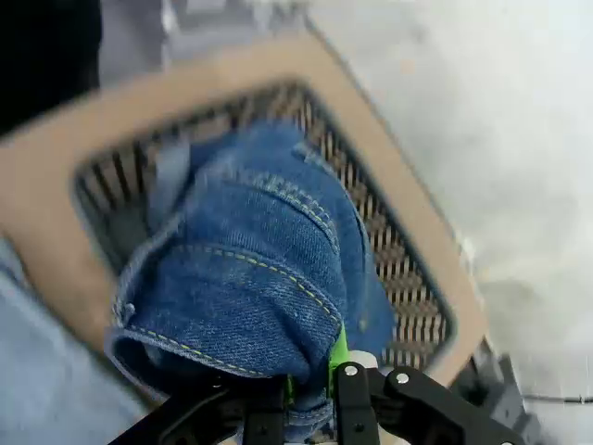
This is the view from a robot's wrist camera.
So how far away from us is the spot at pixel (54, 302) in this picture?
~0.261 metres.
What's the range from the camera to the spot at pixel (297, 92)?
~0.294 metres.
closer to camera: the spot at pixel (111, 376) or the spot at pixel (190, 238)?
The spot at pixel (190, 238).
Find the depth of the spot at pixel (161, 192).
~0.246 metres.
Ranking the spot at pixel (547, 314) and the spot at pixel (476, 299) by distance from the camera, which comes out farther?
The spot at pixel (547, 314).
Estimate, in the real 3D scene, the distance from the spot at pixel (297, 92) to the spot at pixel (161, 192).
~0.150 metres.
